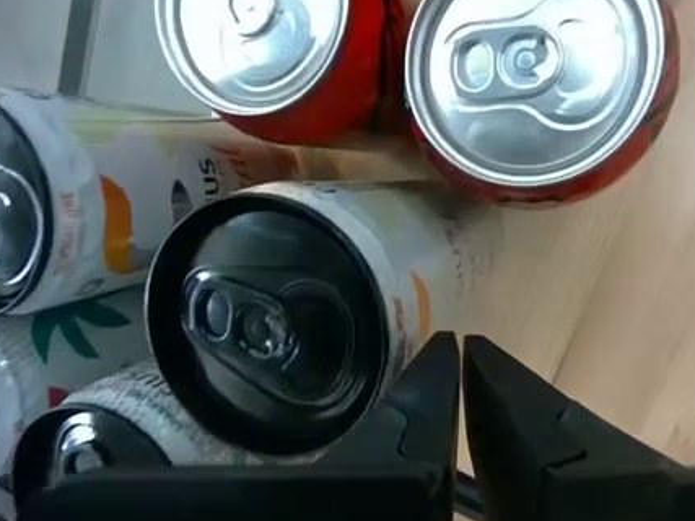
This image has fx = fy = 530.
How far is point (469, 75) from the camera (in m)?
0.11
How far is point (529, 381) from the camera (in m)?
0.08
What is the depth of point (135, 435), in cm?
11.8
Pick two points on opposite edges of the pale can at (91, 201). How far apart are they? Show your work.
Actual size ≈ 5.0 cm
Opposite edges: (91, 101), (91, 295)
Size in the image = 295 - 101 = 194 px
